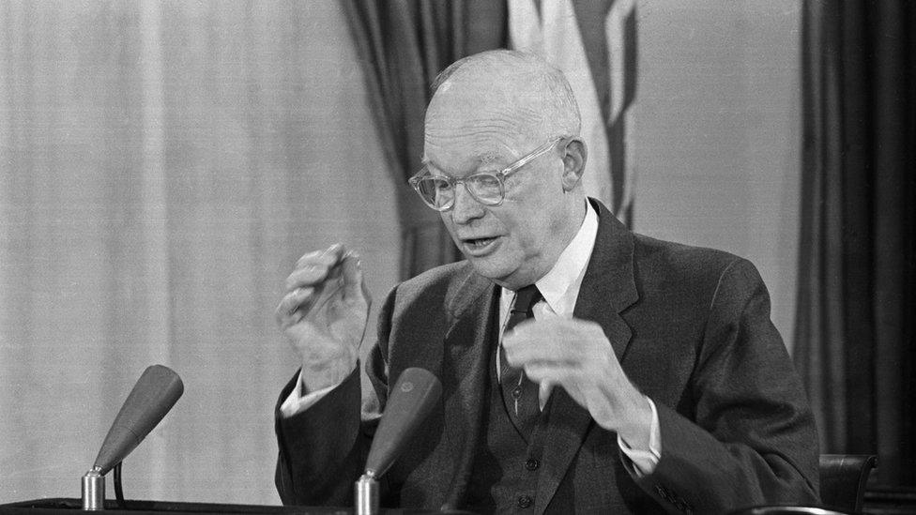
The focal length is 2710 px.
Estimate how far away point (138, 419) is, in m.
3.178
